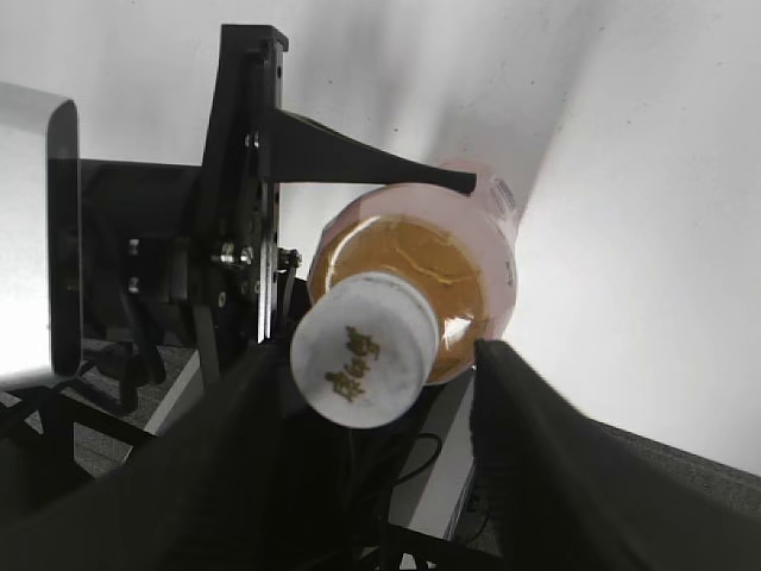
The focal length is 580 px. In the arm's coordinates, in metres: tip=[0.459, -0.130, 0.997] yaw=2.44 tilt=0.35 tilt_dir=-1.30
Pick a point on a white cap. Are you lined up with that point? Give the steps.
White cap: at (363, 347)
Going straight down, the gripper lands at: (377, 385)
Error right in the image ≈ -0.003 m
Error up in the image ≈ 0.008 m
Image right, in the arm's axes = (cos(yaw), sin(yaw)) = (cos(2.44), sin(2.44)) = (-0.764, 0.645)
Image up, in the arm's axes = (-sin(yaw), cos(yaw)) = (-0.645, -0.764)
Move = error right · image right + error up · image up = -0.003 · (-0.764, 0.645) + 0.008 · (-0.645, -0.764) = (-0.003, -0.008) m
Goal = tip + move = (0.459, -0.130) + (-0.003, -0.008) = (0.456, -0.138) m
Distance to move = √((-0.003)² + (-0.008)²) = 0.009 m
Lined up (within 0.02 m)? 0.009 < 0.02, so yes
